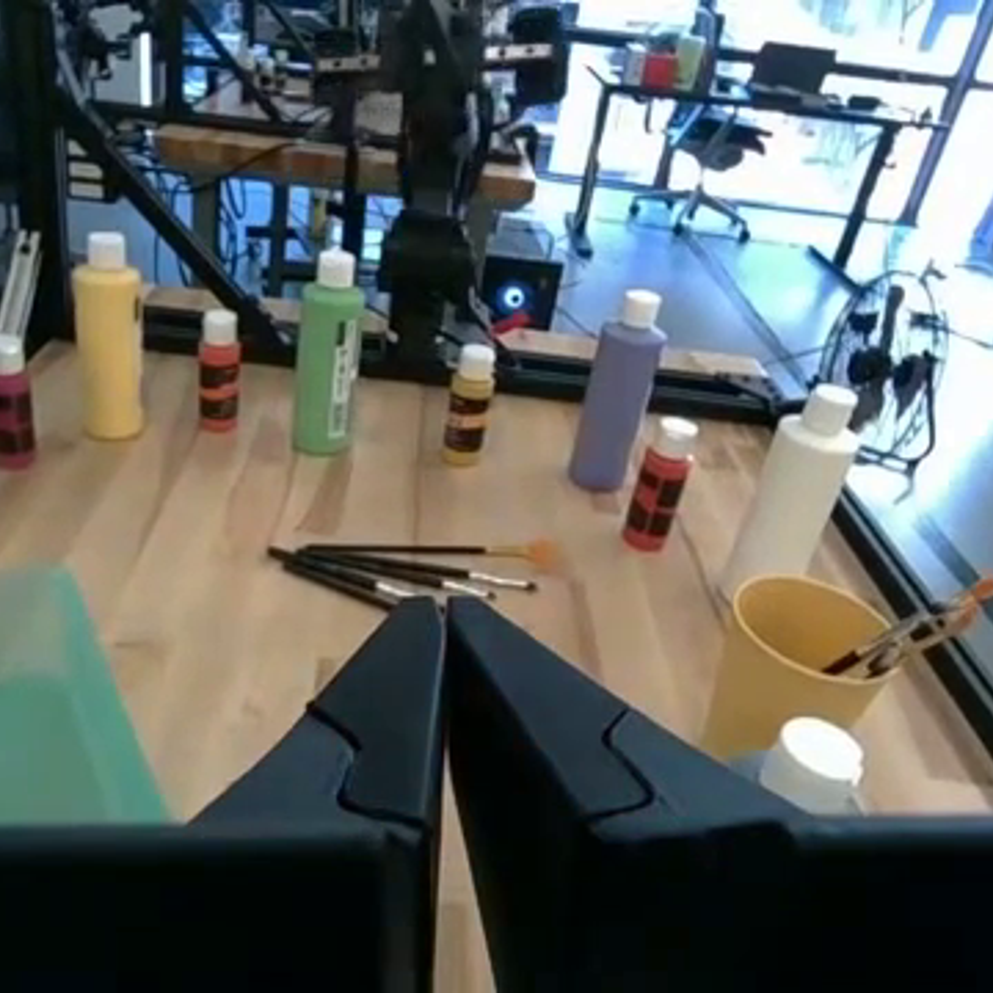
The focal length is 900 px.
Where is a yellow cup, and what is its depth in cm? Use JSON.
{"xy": [801, 622], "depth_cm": 47.5}
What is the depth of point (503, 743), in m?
0.077
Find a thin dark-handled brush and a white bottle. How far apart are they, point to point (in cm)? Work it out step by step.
Thin dark-handled brush: pixel (376, 564), depth ≈ 62.5 cm
White bottle: pixel (812, 453), depth ≈ 55.4 cm
Difference in the image plane ≈ 28.0 cm
Depth difference = 62.5 - 55.4 = 7.1 cm
Distance = √(difference in the image plane² + depth difference²) = √(28.0² + 7.1²) = 28.9 cm
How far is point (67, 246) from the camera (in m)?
0.869
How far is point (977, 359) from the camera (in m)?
3.711
